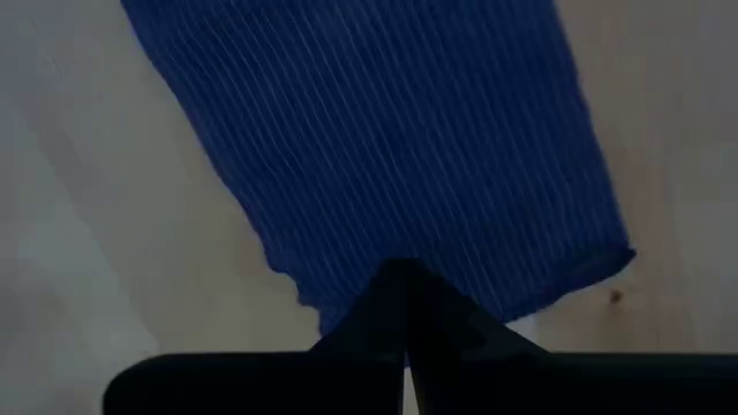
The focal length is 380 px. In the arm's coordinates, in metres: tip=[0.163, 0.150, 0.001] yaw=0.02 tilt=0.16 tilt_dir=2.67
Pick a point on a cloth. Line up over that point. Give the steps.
Cloth: at (388, 114)
Spot straight below the gripper: (411, 255)
Offset right in the image: about -0.008 m
Offset up in the image: about 0.044 m
Image right, in the arm's axes = (cos(yaw), sin(yaw)) = (cos(0.02), sin(0.02)) = (1.000, 0.020)
Image up, in the arm's axes = (-sin(yaw), cos(yaw)) = (-0.020, 1.000)
Move = offset right * image right + offset up * image up = -0.008 * (1.000, 0.020) + 0.044 * (-0.020, 1.000) = (-0.009, 0.044) m
Target = tip + move = (0.163, 0.150) + (-0.009, 0.044) = (0.154, 0.194) m
Distance to move = sqrt((-0.009)^2 + 0.044^2) = 0.045 m
Lined up already (within 0.02 m)? 0.045 >= 0.02, so no
